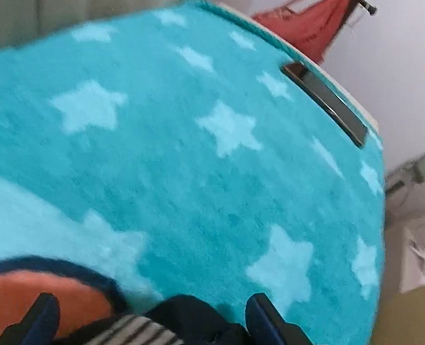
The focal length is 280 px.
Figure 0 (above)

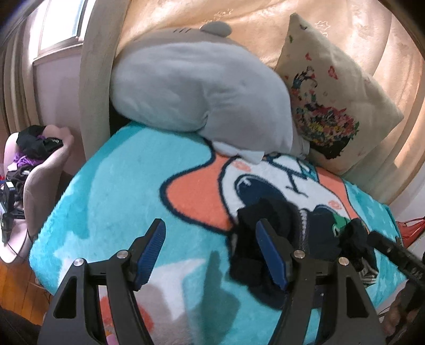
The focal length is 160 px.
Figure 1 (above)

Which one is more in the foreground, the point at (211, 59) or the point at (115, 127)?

the point at (211, 59)

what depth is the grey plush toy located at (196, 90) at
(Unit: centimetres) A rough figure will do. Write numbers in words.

twenty-three centimetres

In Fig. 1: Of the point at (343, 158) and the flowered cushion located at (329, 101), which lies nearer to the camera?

the flowered cushion located at (329, 101)

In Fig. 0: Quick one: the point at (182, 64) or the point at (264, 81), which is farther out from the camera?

the point at (264, 81)

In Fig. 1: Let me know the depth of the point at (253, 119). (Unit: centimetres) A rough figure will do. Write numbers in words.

twenty-five centimetres

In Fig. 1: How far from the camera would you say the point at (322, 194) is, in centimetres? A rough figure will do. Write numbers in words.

thirty centimetres

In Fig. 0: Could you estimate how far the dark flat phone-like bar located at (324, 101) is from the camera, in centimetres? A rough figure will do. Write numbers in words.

thirty-six centimetres

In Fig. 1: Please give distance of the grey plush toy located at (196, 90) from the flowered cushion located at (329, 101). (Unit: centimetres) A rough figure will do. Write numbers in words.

twenty-five centimetres

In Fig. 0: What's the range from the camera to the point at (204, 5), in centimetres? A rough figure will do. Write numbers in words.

forty-two centimetres

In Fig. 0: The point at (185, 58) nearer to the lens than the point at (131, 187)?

no

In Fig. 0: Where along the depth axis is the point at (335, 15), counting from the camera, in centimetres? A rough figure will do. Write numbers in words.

sixty centimetres

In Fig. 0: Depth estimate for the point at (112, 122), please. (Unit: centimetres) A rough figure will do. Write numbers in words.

seventeen centimetres

